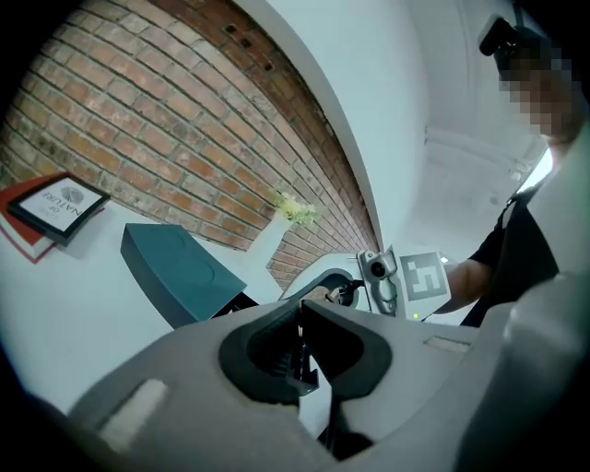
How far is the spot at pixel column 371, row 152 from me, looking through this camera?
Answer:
approximately 23.6 inches
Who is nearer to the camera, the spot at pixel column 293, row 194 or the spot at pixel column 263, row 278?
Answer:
the spot at pixel column 263, row 278
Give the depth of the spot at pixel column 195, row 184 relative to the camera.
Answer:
approximately 14.6 inches
